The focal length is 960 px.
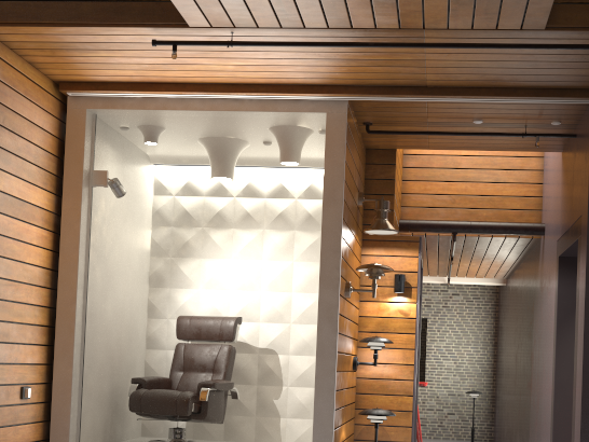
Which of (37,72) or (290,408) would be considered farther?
(290,408)

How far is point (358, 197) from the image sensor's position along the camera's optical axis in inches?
308

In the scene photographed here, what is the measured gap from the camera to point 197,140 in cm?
782

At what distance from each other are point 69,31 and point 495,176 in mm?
5093

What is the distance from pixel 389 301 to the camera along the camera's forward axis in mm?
8227

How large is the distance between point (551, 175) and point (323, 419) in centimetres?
371

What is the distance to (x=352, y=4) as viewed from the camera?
17.0 ft

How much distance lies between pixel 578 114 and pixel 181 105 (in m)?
2.86

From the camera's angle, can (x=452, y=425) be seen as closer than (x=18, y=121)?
No

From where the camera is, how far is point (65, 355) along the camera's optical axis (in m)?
6.78

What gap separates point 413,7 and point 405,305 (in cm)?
358

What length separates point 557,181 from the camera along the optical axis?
27.6ft

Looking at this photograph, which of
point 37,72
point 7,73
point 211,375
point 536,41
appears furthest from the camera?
point 211,375

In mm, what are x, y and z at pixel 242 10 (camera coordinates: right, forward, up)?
(-278, 5355, 1129)

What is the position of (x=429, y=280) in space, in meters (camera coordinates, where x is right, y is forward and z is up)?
(2.04, 14.31, -0.90)

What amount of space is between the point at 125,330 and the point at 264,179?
1.80m

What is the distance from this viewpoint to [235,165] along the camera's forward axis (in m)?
8.44

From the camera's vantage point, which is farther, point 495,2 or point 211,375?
point 211,375

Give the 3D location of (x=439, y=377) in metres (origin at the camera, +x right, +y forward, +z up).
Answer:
(2.42, 15.71, -2.61)

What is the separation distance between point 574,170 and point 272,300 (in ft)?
9.06

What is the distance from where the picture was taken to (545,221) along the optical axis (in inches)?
363

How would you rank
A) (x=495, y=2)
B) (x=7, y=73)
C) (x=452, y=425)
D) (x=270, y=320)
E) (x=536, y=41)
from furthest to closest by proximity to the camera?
(x=452, y=425), (x=270, y=320), (x=7, y=73), (x=536, y=41), (x=495, y=2)

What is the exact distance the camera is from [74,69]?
6617 mm
